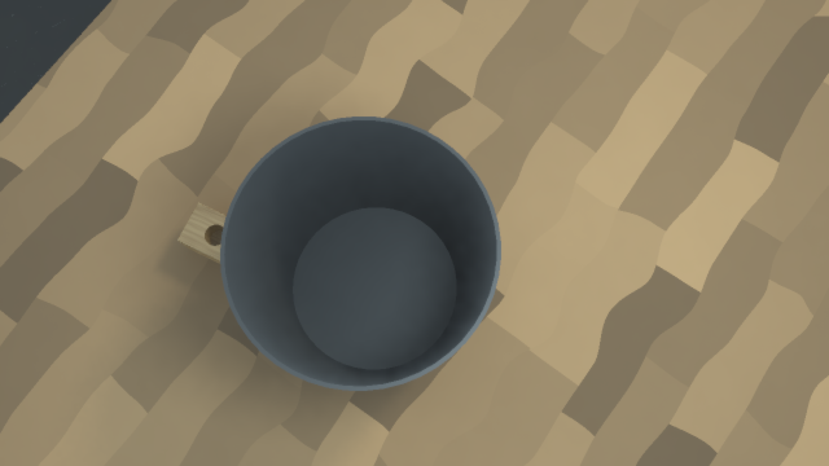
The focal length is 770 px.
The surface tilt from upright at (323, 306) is 90 deg.
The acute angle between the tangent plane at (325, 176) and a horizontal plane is 82 deg.
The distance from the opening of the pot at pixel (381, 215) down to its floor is 17cm.
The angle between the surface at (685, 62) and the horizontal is 0 deg.
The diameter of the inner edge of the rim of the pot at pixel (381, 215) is 20cm.
